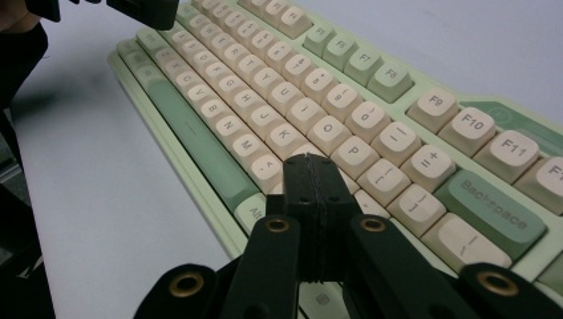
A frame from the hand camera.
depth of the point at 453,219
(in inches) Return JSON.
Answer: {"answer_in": 4.5}
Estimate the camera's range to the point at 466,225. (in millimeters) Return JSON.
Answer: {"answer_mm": 113}
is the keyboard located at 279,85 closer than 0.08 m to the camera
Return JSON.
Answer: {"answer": false}
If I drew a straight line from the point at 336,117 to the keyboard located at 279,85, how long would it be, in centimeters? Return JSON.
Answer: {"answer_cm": 4.1}
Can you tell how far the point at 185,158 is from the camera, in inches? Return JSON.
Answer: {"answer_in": 6.6}
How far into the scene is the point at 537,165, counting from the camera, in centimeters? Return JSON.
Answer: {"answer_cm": 11.9}
